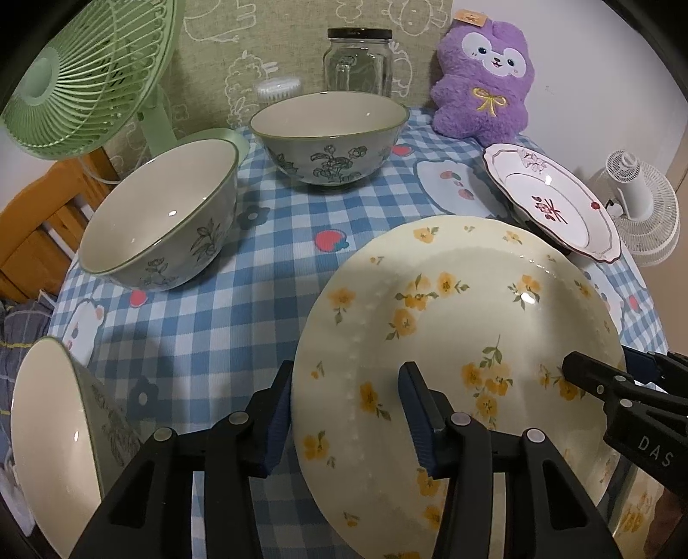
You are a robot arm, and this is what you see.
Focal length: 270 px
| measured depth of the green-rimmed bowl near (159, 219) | 0.164 meters |
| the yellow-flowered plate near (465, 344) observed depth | 0.136 meters |
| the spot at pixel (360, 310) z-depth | 0.121 meters |
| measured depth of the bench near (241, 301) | 0.160 meters |
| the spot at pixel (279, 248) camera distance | 0.182 meters |
